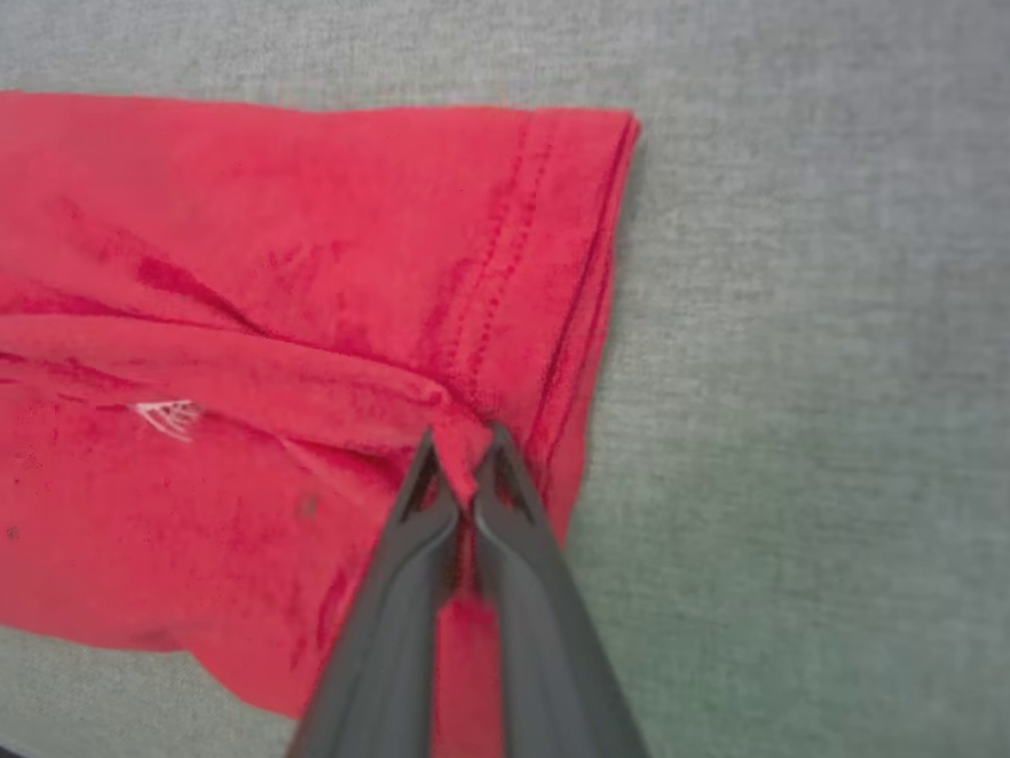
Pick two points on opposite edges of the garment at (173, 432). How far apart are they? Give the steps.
Physical size ≈ 13.1 cm
Edge pixels: (167, 649), (184, 102)
Apparent size = √((184 − 167)² + (649 − 102)²) = 547 px
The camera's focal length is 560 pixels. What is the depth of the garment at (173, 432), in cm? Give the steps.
Depth = focal length × physical size ÷ apparent size = 560 × 13.1 ÷ 547 = 13.4 cm
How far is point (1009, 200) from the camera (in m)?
0.090
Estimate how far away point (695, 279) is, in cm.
10.2
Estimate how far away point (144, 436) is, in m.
0.138
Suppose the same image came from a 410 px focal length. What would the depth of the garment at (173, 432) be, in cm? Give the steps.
Depth = focal length × physical size ÷ apparent size = 410 × 13.1 ÷ 547 = 9.8 cm
